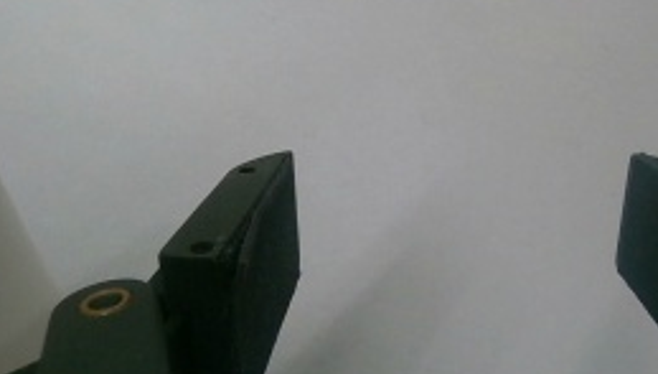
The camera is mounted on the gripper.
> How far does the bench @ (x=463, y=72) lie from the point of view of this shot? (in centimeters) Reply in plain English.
From the viewpoint of this photo, the bench @ (x=463, y=72) is 20.2cm away.
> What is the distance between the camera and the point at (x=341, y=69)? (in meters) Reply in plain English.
From where the picture was taken, the point at (x=341, y=69) is about 0.196m away.
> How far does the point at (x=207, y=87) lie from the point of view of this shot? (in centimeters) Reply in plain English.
The point at (x=207, y=87) has a depth from the camera of 18.5cm.
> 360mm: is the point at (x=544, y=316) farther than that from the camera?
nope
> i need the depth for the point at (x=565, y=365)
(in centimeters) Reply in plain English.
The point at (x=565, y=365) lies at roughly 13.9cm from the camera.
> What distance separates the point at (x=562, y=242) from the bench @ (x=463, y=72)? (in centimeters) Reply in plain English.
The real-world distance between the point at (x=562, y=242) and the bench @ (x=463, y=72) is approximately 7.5cm.
